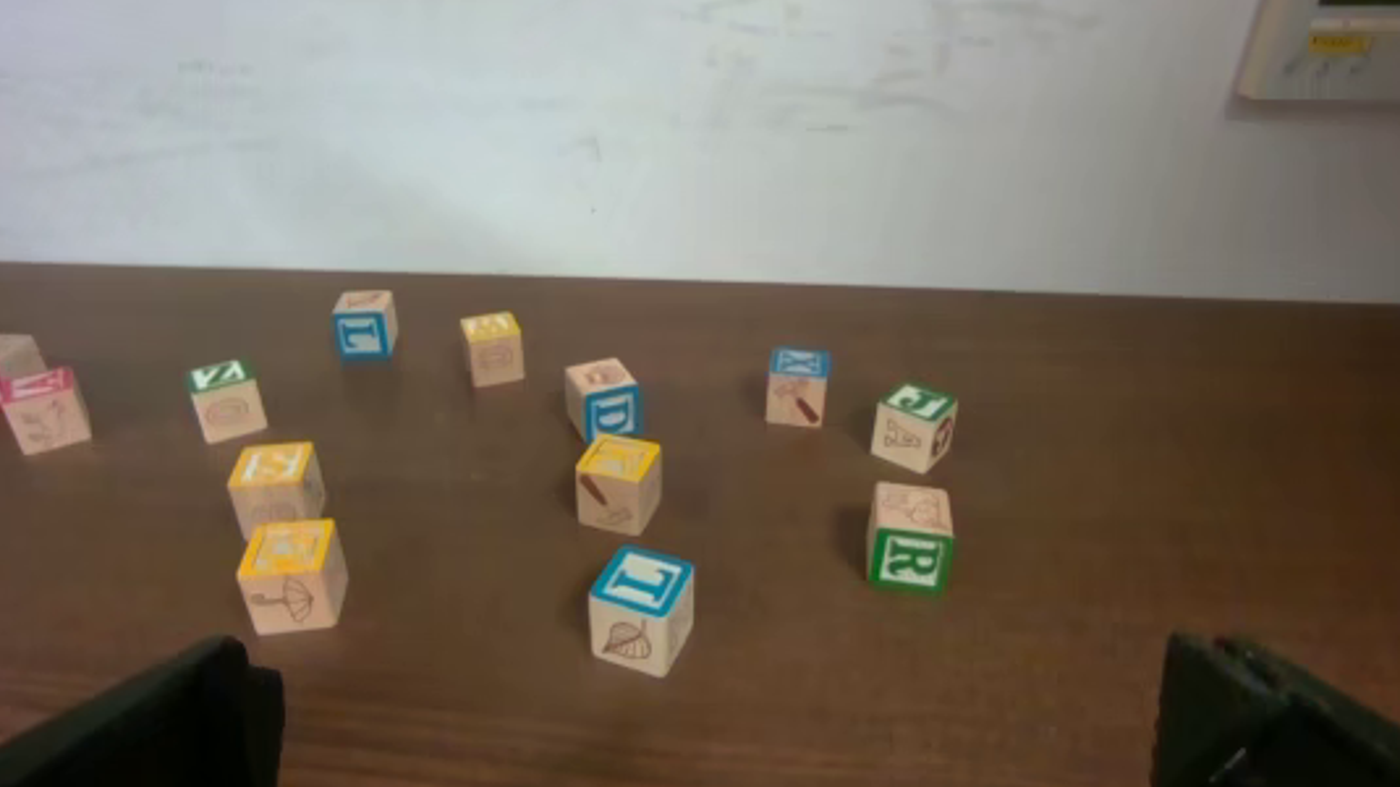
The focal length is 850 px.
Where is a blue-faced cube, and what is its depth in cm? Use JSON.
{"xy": [362, 315], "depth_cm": 51.1}
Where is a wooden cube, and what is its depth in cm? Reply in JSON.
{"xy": [294, 573], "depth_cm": 31.5}
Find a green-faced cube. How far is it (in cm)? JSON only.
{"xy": [909, 526], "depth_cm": 34.0}
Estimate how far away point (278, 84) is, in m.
0.579
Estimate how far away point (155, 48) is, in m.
0.571
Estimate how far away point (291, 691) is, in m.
0.091
